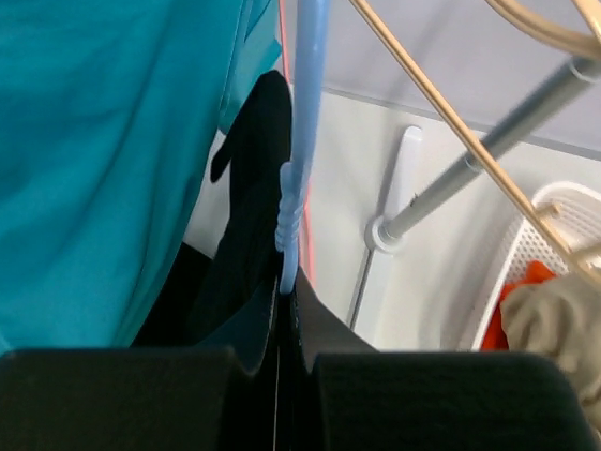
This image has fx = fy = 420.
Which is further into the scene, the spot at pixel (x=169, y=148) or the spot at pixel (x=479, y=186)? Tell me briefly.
Farther: the spot at pixel (x=479, y=186)
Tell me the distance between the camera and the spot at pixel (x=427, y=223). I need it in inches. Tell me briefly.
Maybe 24.5 inches.
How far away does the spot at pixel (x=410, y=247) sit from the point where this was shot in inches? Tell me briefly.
Maybe 23.8 inches.
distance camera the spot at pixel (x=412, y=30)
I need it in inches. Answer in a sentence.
The spot at pixel (x=412, y=30) sits about 21.3 inches away.
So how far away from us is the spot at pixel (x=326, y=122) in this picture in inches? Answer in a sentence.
I'd estimate 25.7 inches.
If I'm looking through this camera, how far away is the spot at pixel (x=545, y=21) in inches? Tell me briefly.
Somewhere near 8.1 inches.
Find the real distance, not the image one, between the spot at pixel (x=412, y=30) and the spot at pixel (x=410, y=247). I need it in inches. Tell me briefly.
Approximately 11.7 inches.
